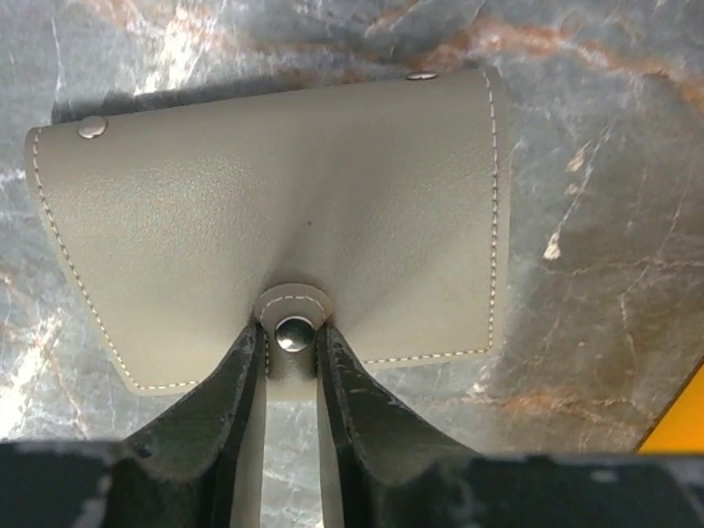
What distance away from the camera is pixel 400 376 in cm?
18.0

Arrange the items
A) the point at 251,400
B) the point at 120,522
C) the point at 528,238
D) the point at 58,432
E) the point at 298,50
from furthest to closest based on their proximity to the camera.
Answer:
the point at 58,432 > the point at 528,238 > the point at 298,50 > the point at 251,400 > the point at 120,522

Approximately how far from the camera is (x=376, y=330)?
6.05 inches

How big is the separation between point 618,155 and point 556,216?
0.020 meters

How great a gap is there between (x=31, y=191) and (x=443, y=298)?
0.344 feet

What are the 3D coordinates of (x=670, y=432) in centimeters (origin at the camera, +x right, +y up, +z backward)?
(9.8, -5.2, -18.7)

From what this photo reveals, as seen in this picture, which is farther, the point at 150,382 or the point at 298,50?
the point at 150,382

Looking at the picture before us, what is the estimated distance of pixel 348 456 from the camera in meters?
0.070

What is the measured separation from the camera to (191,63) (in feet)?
0.419

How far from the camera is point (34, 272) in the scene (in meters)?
0.153

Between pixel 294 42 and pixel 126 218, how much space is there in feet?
0.186

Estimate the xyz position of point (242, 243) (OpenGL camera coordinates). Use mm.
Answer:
(-27, 5, -139)

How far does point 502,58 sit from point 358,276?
60mm

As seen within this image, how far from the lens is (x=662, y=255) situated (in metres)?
0.162

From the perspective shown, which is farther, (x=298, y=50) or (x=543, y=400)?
(x=543, y=400)

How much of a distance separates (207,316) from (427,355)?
0.060 metres

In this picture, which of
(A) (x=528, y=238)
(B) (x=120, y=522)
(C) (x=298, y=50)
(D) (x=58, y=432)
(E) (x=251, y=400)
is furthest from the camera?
(D) (x=58, y=432)

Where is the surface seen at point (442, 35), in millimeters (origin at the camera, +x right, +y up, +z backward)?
(19, 50, -128)

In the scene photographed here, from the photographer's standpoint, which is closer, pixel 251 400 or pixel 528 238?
pixel 251 400

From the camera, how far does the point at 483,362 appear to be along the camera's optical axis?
0.585 feet

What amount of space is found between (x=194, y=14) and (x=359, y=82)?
0.129 feet

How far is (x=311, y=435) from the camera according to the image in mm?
191

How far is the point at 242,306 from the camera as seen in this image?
0.148 m
